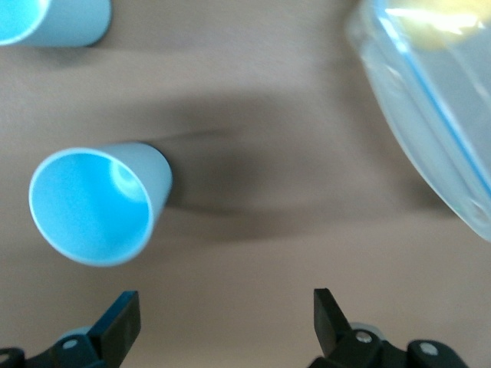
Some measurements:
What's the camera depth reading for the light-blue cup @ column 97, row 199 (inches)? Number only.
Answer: 9.5
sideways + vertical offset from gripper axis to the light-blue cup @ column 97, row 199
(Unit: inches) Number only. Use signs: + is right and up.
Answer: -4.4, 1.5
